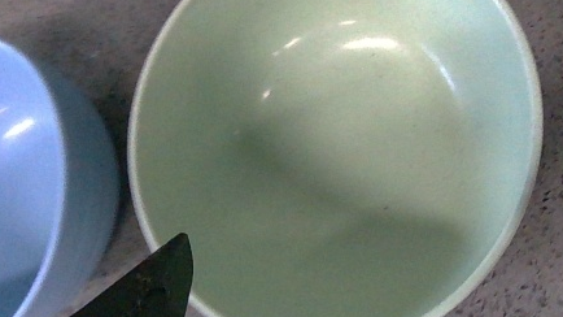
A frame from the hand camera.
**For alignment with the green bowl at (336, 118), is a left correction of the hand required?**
Yep

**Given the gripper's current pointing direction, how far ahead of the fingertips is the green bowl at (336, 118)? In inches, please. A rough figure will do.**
4

